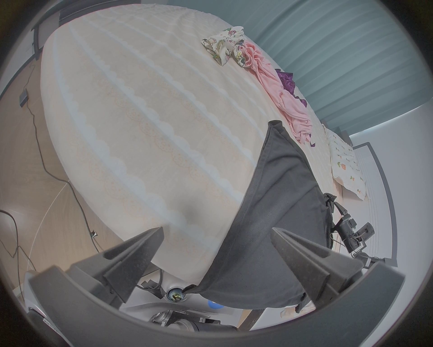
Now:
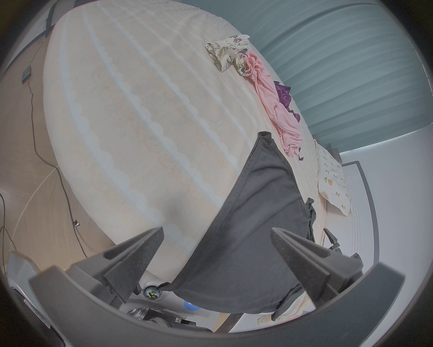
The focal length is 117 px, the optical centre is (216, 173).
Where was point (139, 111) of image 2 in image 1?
[146, 113]
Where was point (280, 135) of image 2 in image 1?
[289, 122]
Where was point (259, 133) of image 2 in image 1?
[269, 123]
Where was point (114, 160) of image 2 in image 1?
[127, 165]
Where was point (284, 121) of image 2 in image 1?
[292, 108]
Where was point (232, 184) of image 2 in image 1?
[250, 177]
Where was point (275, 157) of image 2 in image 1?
[288, 145]
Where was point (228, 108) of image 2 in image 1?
[235, 100]
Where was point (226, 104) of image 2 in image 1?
[233, 97]
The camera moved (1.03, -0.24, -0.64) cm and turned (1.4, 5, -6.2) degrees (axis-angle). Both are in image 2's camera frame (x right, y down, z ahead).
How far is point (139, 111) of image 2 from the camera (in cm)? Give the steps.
Match in image 1: (146, 113)
Lens distortion: too large to triangulate
Depth ≈ 13.3 cm
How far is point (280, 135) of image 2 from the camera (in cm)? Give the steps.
Match in image 1: (289, 122)
Lens distortion: too large to triangulate
Depth ≈ 38.5 cm
